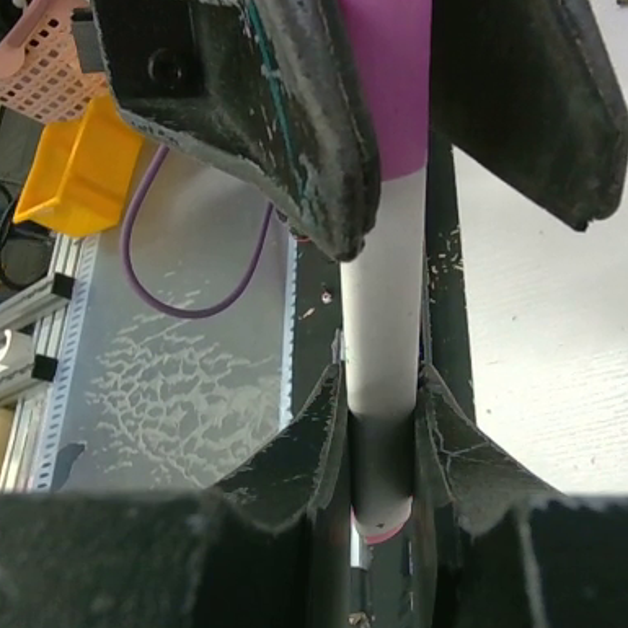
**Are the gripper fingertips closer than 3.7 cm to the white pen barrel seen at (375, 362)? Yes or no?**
No.

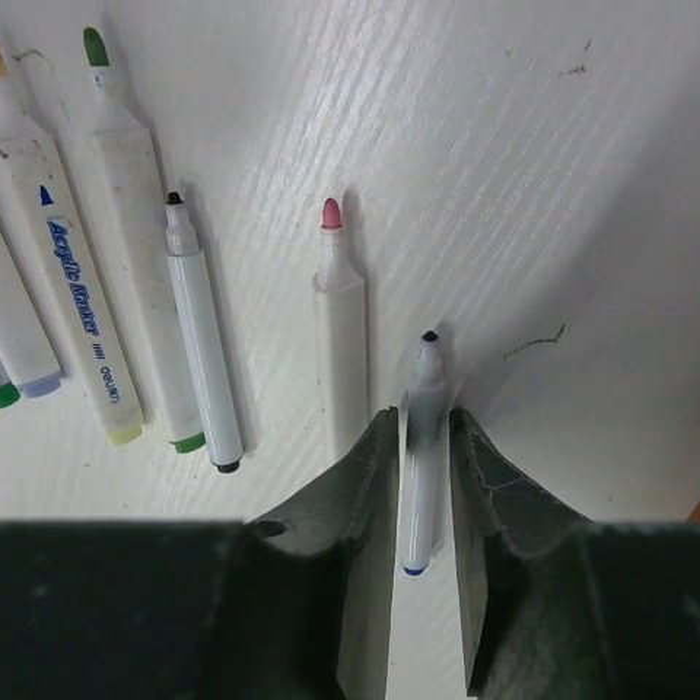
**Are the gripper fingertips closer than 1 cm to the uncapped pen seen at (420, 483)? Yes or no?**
No.

